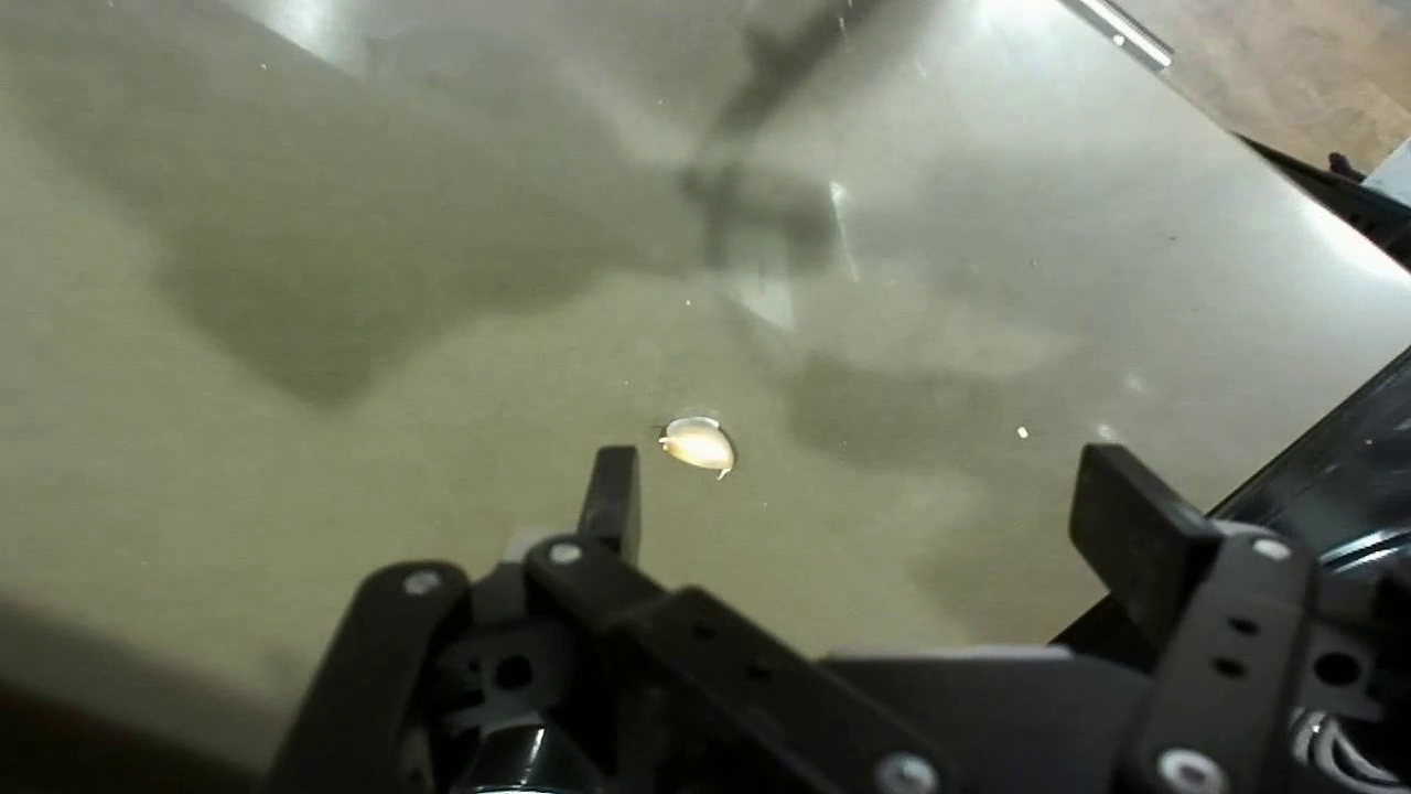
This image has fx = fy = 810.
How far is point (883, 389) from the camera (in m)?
0.320
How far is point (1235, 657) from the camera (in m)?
0.087
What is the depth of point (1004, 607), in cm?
37.7
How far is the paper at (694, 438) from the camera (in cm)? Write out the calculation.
Real span ~ 3.3 cm
Opposite edges: (664, 425), (737, 458)
Apparent span = sqrt((737 - 664)**2 + (458 - 425)**2) = 80 px
Distance = focal length * real span / apparent span = 810 * 3.3 / 80 = 33.4 cm
